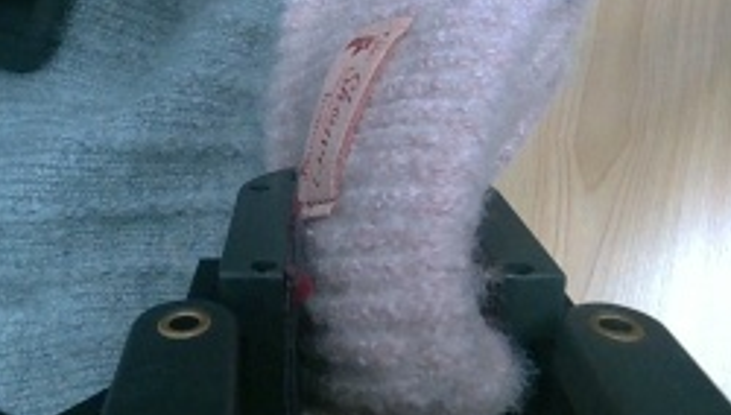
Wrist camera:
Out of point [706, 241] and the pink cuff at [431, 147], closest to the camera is the pink cuff at [431, 147].
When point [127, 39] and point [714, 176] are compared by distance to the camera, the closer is point [127, 39].
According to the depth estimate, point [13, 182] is 10.0 cm from the camera.
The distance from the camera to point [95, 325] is 9.8 cm.
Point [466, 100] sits 8.5 cm from the camera.
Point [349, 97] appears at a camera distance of 9.3 cm.
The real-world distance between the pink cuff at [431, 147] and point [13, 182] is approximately 6.9 cm.
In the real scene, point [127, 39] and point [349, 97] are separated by 4.9 cm, point to point.
